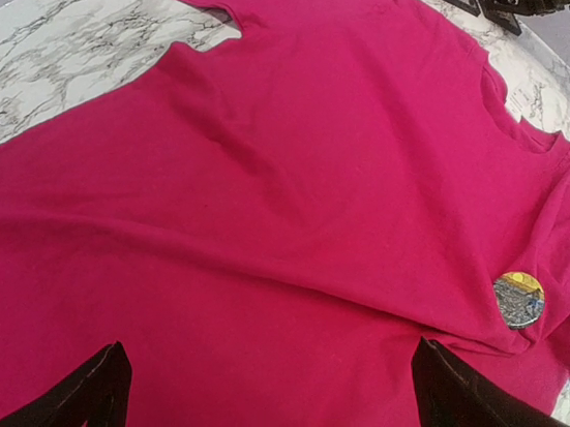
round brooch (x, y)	column 518, row 300
